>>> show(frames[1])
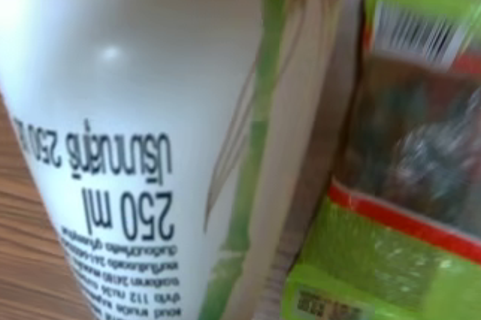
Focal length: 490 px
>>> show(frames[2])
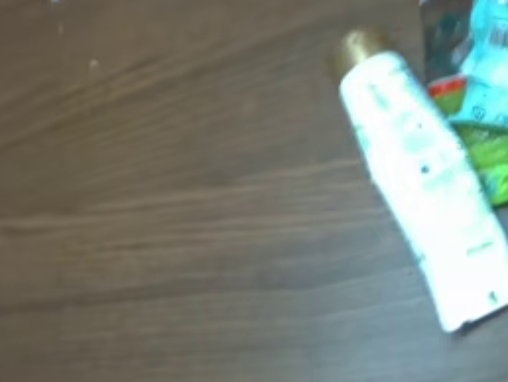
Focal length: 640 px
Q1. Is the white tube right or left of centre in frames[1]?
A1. left

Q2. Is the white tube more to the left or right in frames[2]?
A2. right

